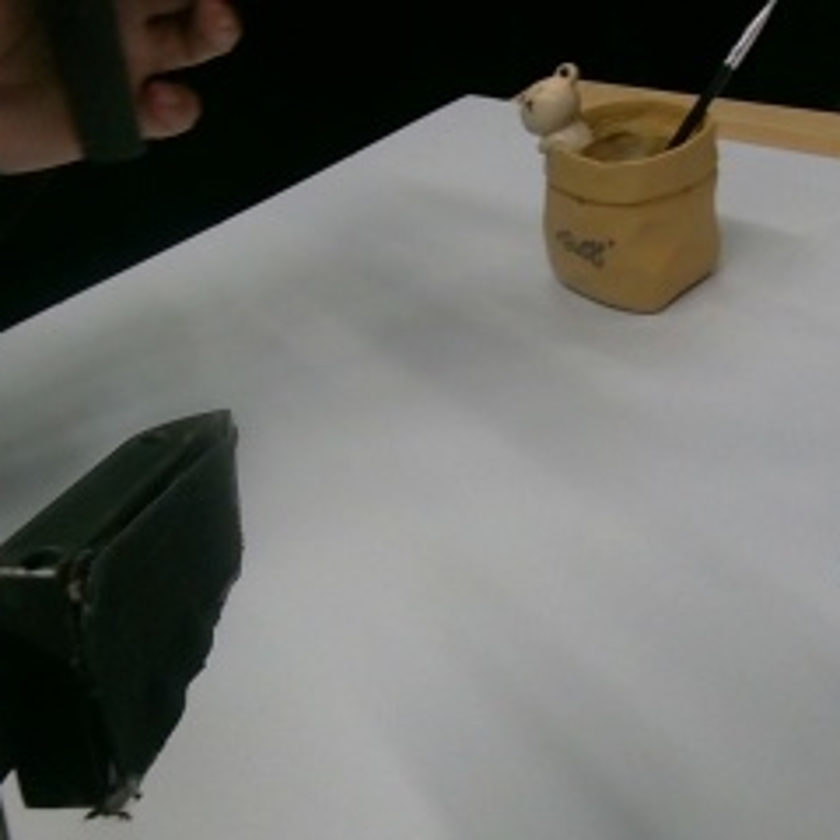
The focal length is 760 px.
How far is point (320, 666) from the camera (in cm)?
25.4
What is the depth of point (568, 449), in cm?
30.4
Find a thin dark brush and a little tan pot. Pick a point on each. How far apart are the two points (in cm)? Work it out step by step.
Thin dark brush: pixel (726, 68), depth ≈ 32.3 cm
Little tan pot: pixel (631, 208), depth ≈ 32.6 cm
Gap across the image ≈ 7.1 cm
Depth gap = 32.6 - 32.3 = 0.3 cm
Distance = sqrt(gap across the image^2 + depth gap^2) = sqrt(7.1^2 + 0.3^2) = 7.1 cm
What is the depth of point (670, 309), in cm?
35.9
